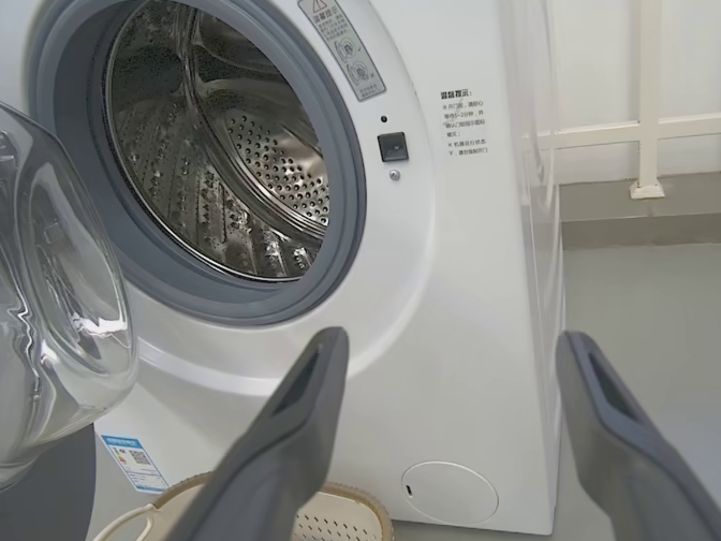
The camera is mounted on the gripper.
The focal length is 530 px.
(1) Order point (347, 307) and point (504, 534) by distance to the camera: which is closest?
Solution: point (347, 307)
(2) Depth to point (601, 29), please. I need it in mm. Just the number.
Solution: 992
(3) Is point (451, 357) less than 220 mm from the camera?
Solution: No.
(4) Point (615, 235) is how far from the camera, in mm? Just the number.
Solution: 1051
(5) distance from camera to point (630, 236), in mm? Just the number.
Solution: 1046
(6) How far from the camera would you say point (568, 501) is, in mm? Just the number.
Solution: 586
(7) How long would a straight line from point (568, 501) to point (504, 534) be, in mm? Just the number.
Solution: 84
